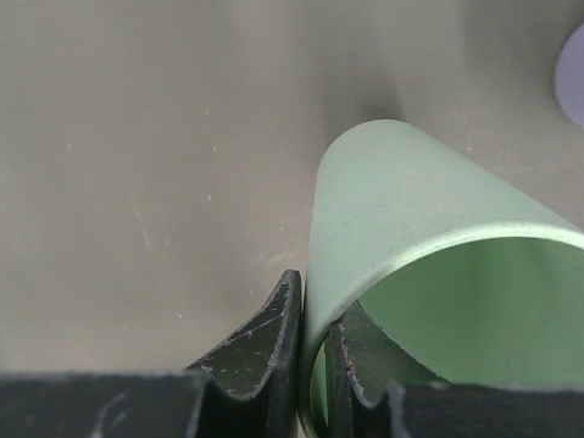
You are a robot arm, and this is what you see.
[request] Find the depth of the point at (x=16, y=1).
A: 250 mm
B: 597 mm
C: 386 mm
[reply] A
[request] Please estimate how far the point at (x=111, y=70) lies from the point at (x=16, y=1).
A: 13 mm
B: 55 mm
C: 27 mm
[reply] B
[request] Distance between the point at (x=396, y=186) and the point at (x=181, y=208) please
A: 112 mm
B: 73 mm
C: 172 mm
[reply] C
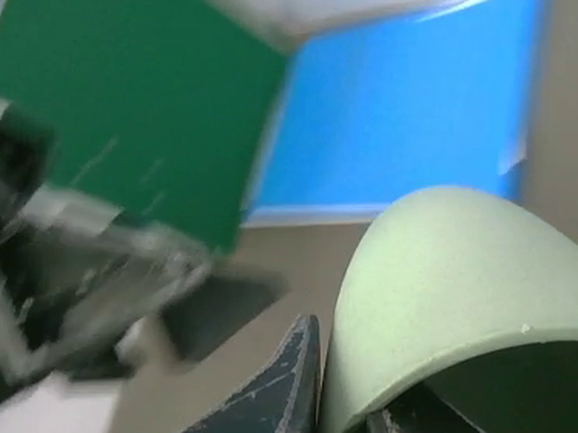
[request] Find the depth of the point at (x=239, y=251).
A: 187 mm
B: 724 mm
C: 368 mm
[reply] B
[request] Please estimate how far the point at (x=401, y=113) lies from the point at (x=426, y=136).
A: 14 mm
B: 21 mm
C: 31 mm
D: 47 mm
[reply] D
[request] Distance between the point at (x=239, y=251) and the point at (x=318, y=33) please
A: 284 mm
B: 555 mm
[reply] A
